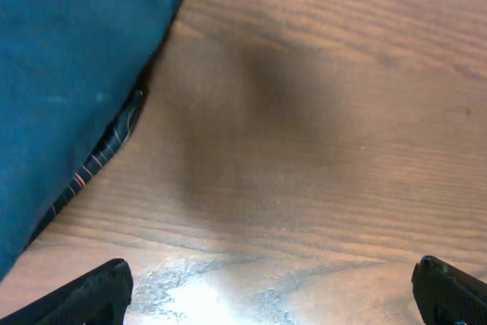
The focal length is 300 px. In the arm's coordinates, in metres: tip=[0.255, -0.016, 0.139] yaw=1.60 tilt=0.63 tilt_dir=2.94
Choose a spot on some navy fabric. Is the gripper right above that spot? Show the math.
Navy fabric: pixel (64, 50)
Where the gripper would land: (240, 238)
Gap right in the image ≈ -0.109 m
Gap up in the image ≈ 0.112 m
Image right, in the arm's axes = (cos(yaw), sin(yaw)) = (cos(1.60), sin(1.60)) = (-0.029, 1.000)
Image up, in the arm's axes = (-sin(yaw), cos(yaw)) = (-1.000, -0.029)
Move = gap right * image right + gap up * image up = -0.109 * (-0.029, 1.000) + 0.112 * (-1.000, -0.029) = (-0.109, -0.112) m
Target = tip + move = (0.255, -0.016) + (-0.109, -0.112) = (0.146, -0.128) m
Distance to move = sqrt((-0.109)^2 + (-0.112)^2) = 0.156 m
Lined up (within 0.02 m)? 0.156 >= 0.02, so no
